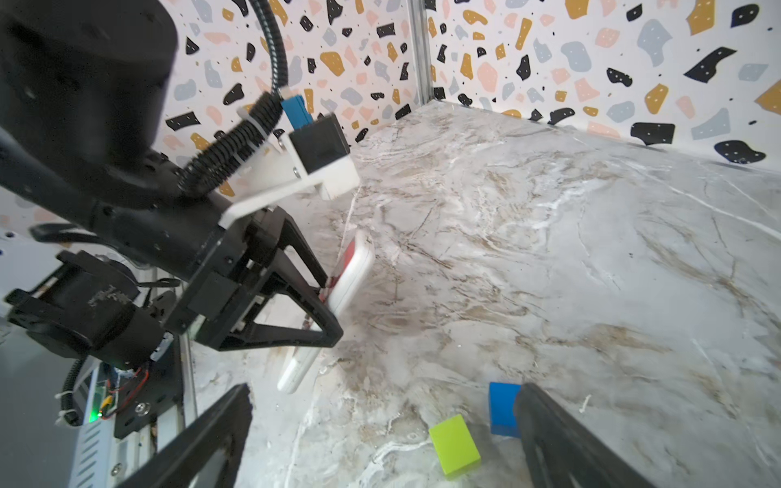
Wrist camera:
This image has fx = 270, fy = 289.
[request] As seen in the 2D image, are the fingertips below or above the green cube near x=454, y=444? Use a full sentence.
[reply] The fingertips appear above the green cube near x=454, y=444 in the 2D image.
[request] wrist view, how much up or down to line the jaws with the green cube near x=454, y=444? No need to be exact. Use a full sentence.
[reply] Looking through the wrist camera, the vertical separation between the gripper's forward line and the green cube near x=454, y=444 is 14 centimetres down.
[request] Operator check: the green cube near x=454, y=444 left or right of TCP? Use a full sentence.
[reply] To grasp the green cube near x=454, y=444, the jaws have to slide right.
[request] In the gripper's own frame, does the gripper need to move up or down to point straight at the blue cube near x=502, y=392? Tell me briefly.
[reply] Go down.
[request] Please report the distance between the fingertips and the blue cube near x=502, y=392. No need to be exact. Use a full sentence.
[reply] Measured from the fingertips, the blue cube near x=502, y=392 is 18 centimetres away.
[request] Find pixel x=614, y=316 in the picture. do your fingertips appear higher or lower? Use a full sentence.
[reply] The fingertips are lower in the picture.
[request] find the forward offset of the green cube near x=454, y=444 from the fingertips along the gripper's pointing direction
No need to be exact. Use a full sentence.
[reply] In the pointing direction, the distance still to close between the jaws and the green cube near x=454, y=444 is 6 centimetres.
